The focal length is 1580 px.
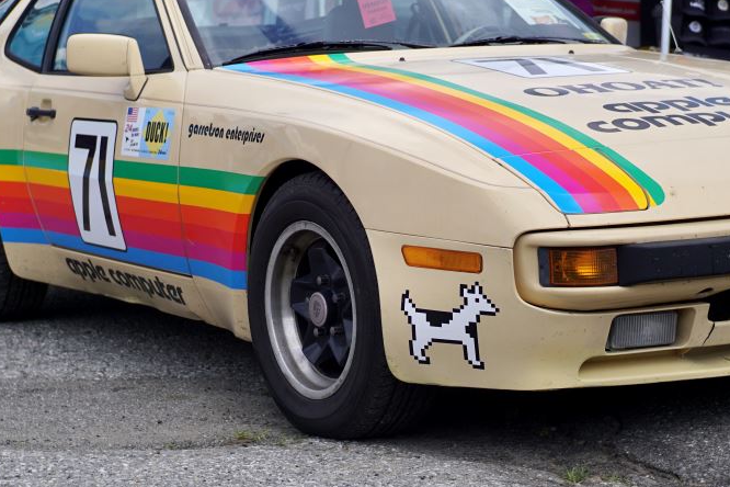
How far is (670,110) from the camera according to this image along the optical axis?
13.6 ft

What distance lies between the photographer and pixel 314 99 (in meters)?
4.21

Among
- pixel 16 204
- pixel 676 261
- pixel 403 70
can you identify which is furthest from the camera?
pixel 16 204

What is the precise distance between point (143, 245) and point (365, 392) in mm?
1233

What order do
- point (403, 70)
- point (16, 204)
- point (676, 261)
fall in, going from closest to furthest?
point (676, 261) → point (403, 70) → point (16, 204)

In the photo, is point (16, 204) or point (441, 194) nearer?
point (441, 194)

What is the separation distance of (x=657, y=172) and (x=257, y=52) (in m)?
1.49

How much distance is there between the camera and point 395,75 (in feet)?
14.4

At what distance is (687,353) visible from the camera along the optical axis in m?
3.80

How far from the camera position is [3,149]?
5.70 meters

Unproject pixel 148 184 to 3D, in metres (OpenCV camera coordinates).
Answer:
(-0.65, -0.18, 4.78)

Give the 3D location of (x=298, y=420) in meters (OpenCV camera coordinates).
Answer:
(-0.17, 0.46, 4.13)

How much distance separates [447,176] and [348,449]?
2.50 ft

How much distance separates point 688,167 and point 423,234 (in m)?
0.67

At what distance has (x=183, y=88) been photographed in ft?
15.4

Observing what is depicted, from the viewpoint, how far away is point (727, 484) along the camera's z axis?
3569 mm

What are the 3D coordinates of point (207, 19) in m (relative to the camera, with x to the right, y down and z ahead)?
(-0.49, -0.70, 4.90)

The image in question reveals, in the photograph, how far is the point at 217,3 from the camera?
4.93 metres

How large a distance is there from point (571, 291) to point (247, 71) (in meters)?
1.43

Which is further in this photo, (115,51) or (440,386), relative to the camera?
(115,51)

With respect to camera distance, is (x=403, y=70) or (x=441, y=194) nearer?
(x=441, y=194)

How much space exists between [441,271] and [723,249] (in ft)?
2.17

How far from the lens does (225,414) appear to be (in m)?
4.52
